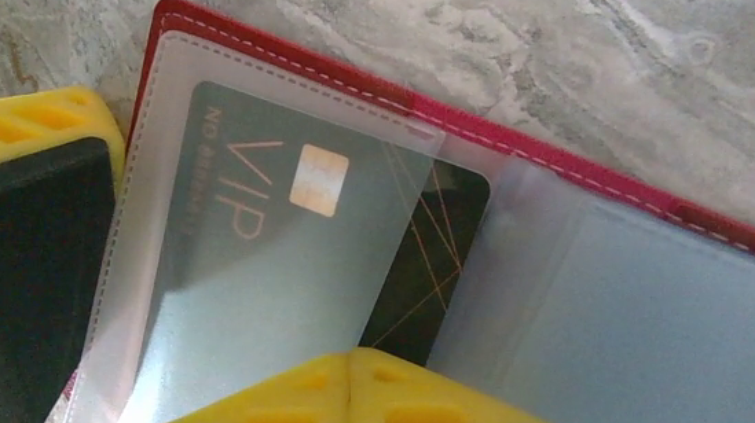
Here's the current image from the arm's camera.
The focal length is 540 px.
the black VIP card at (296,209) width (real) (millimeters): 60
